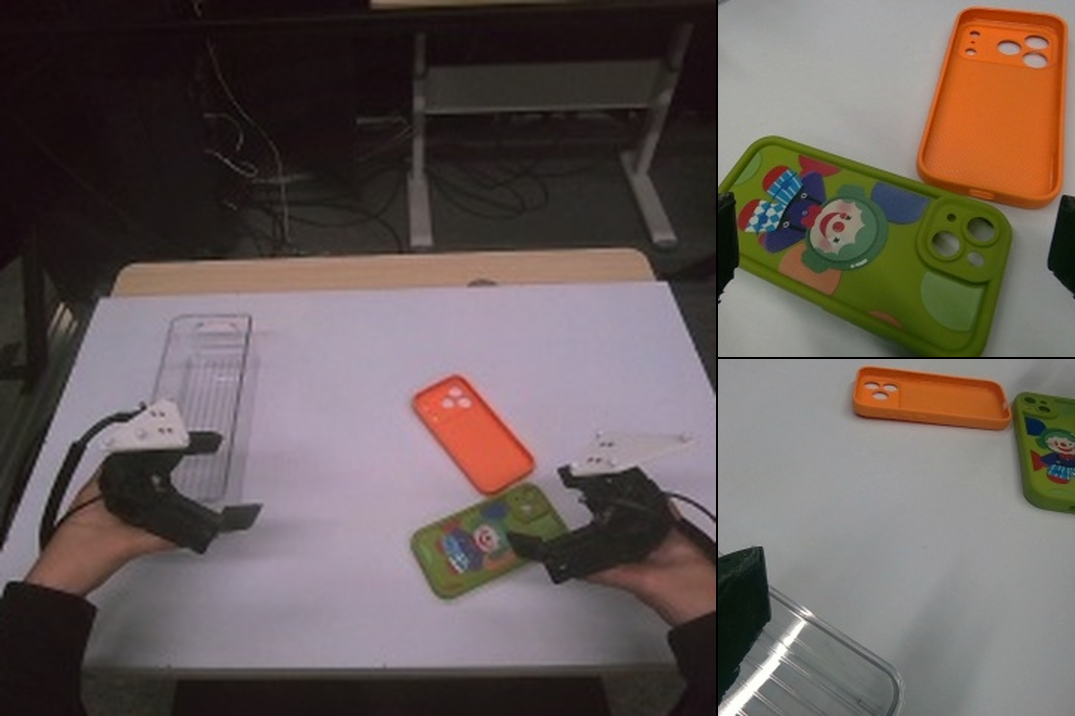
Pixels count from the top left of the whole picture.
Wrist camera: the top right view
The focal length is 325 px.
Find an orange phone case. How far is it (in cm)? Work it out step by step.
Position in the image: (995, 107)
Edges: (933, 102), (1063, 112)
Apparent size = √((1063 − 933)² + (112 − 102)²) = 130 px
True size ≈ 7.6 cm
Distance from the camera = focal length × true size ÷ apparent size = 325 × 7.6 ÷ 130 = 19.0 cm
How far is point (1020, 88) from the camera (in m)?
0.21
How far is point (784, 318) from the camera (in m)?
0.15
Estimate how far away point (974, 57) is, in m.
0.23
